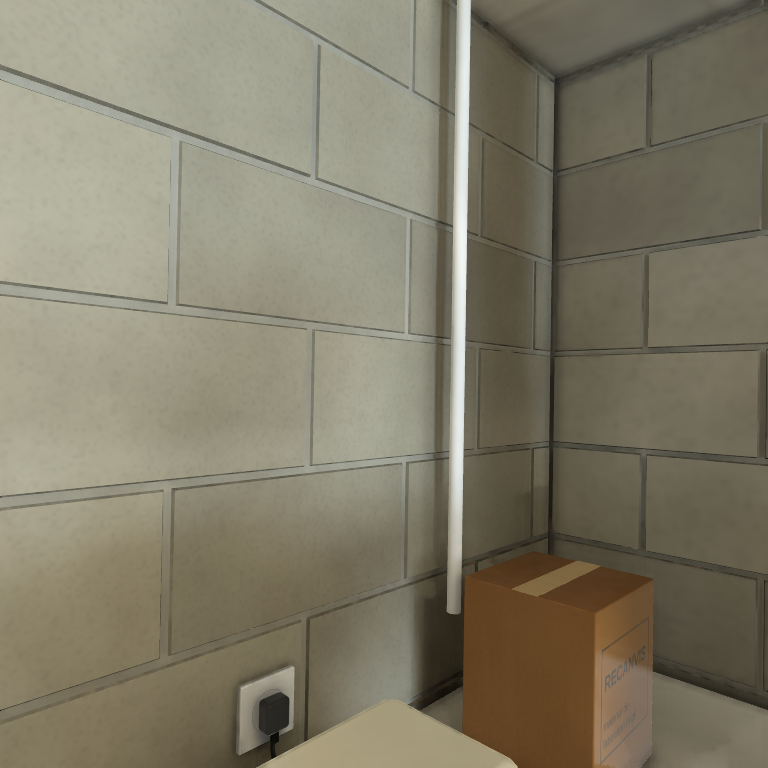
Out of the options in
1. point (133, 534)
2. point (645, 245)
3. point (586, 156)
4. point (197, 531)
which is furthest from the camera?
point (586, 156)

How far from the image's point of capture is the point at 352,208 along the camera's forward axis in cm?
86.0

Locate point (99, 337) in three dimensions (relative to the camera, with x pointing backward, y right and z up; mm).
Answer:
(-604, -295, 48)

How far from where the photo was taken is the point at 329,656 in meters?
0.830

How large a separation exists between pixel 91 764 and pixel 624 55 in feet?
4.777

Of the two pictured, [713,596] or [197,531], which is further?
[713,596]

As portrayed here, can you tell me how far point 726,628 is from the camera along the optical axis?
1.044 m

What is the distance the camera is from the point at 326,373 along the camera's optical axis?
825mm

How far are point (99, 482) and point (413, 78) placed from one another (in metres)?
0.782

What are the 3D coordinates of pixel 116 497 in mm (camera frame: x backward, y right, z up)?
(-618, -284, -120)

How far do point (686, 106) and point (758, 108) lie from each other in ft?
0.412

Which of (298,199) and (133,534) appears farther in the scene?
(298,199)

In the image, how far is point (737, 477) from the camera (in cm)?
103.6

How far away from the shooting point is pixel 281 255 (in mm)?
769

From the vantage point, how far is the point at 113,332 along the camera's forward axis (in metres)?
0.614

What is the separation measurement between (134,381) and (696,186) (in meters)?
1.042

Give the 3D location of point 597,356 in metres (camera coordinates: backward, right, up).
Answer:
(-1.220, 0.448, 0.058)

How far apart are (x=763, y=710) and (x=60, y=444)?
1.160 meters

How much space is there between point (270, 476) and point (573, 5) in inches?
38.93

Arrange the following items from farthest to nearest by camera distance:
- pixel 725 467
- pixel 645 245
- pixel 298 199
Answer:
pixel 645 245 → pixel 725 467 → pixel 298 199

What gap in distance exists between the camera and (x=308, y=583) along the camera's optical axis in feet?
2.636

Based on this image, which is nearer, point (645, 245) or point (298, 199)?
point (298, 199)

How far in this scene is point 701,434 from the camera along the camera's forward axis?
107.9 centimetres
